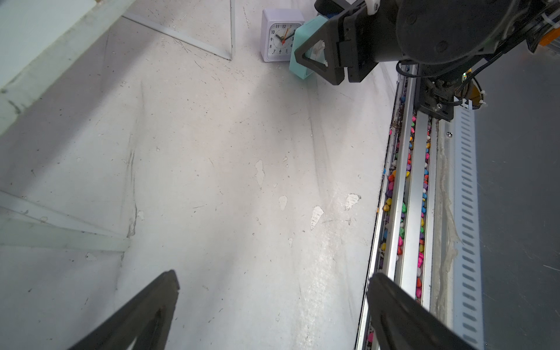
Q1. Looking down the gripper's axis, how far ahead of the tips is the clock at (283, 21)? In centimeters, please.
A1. The clock at (283, 21) is 28.2 cm ahead.

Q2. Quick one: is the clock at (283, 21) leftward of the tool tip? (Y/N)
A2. N.

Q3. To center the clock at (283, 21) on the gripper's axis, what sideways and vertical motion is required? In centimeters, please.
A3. It's 1.1 cm right and 14.3 cm up in the gripper's frame.

